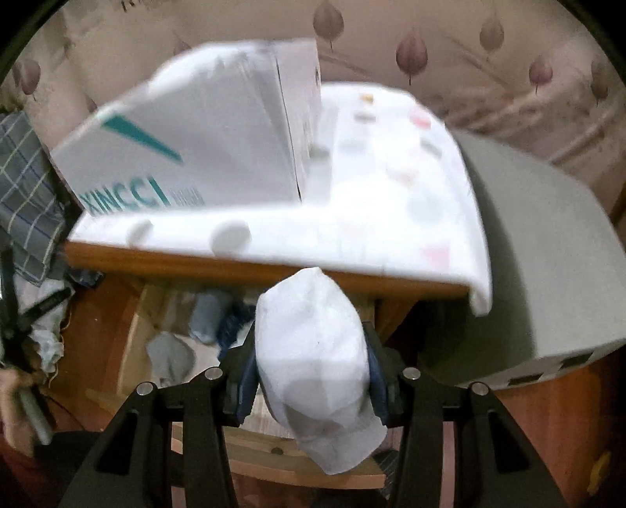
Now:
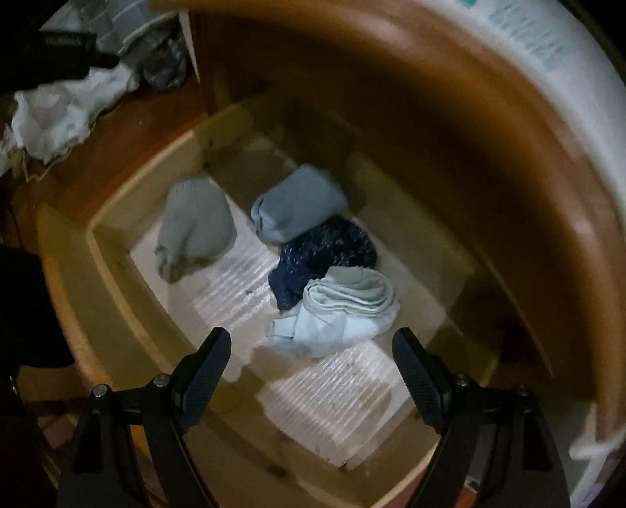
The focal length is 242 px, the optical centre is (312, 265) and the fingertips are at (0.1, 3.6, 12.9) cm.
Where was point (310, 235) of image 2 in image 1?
[222, 327]
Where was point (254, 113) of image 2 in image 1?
[158, 283]
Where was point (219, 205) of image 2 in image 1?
[174, 342]
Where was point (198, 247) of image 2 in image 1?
[178, 368]
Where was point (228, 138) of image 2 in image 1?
[156, 306]
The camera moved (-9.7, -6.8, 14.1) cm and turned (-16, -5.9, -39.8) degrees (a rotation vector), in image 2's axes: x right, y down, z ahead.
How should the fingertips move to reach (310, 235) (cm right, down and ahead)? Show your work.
In image 1: (222, 327)
Lens distortion: too large to triangulate
Depth by eye: about 20.7 cm
Right of the camera = (x - centre x) * depth / focal length = (310 - 312) * 20.7 / 242 = -0.2 cm
Down from the camera = (y - centre y) * depth / focal length = (235 - 265) * 20.7 / 242 = -2.6 cm
Offset = (right, down, depth) - fingertips = (-0.2, -2.6, 20.7) - (0.1, 3.6, 12.9) = (-0.3, -6.2, 7.8) cm
Would closing now pinch that exact spot? no
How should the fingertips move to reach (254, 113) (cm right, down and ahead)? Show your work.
In image 1: (158, 283)
Lens distortion: too large to triangulate
Depth by eye: about 21.8 cm
Right of the camera: about -6.2 cm
Down from the camera: about -16.4 cm
Offset = (right, down, depth) - fingertips = (-6.2, -16.4, 21.8) - (0.1, 3.6, 12.9) = (-6.3, -20.0, 8.9) cm
Would closing now pinch that exact spot? no
